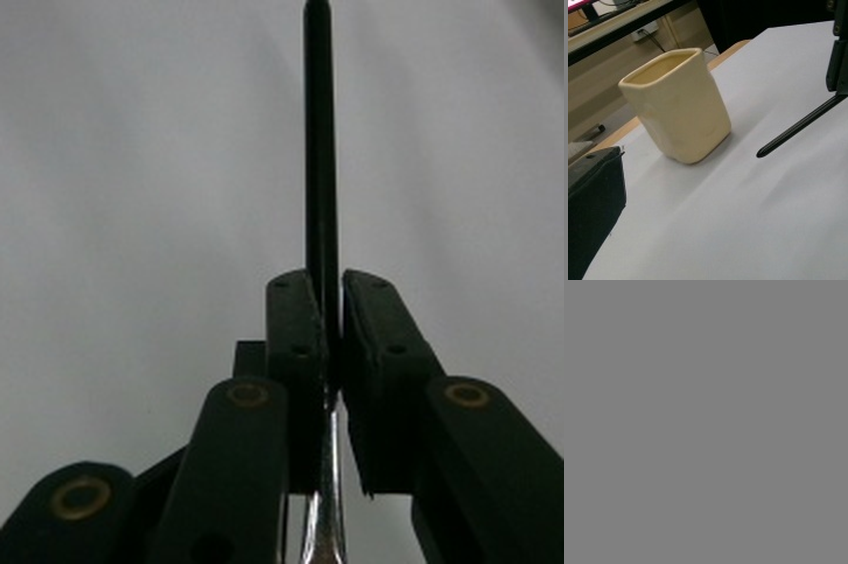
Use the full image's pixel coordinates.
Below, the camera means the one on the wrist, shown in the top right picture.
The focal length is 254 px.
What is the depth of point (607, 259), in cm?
23.4
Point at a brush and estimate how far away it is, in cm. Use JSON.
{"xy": [813, 113], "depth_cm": 21.0}
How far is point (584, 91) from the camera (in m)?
1.324
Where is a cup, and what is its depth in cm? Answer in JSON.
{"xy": [677, 105], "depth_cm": 25.1}
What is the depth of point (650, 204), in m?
0.272
